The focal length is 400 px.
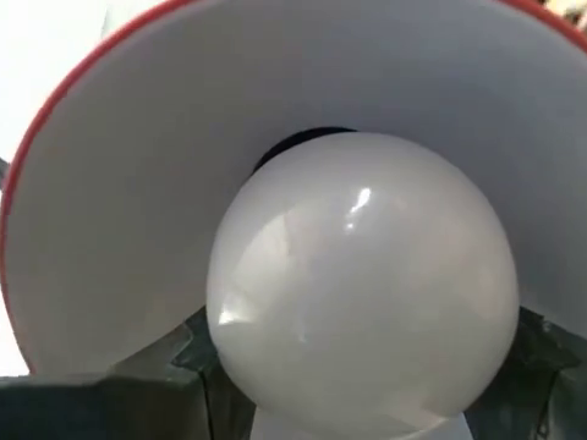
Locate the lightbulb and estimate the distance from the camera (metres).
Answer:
(361, 289), 0.059 metres

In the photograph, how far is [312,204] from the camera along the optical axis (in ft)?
0.199

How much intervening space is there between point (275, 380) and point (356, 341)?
14 mm

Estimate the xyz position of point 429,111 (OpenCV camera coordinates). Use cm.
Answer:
(2.8, -2.2, 7.8)

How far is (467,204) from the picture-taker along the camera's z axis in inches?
2.54

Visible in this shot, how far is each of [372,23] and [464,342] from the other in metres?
0.056

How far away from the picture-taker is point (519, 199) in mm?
84

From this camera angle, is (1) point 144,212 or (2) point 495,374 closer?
(2) point 495,374

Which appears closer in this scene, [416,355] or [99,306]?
[416,355]

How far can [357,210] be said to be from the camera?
0.196ft

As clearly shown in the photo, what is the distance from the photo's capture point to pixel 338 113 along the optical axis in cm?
8.3

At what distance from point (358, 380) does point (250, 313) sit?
2.0 centimetres

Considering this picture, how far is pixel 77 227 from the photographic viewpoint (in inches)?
3.39

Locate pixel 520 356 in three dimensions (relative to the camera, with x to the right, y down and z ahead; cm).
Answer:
(3.8, 2.3, 6.3)

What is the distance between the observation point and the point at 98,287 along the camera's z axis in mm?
91

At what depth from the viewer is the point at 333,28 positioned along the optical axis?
0.232 ft

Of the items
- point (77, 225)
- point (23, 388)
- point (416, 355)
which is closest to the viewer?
point (23, 388)
